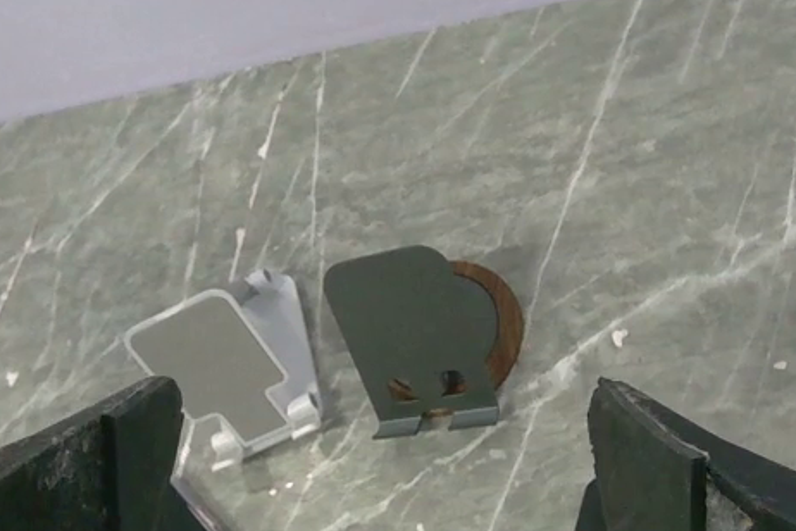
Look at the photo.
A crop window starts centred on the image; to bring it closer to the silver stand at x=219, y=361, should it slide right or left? left
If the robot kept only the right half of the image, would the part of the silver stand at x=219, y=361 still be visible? no
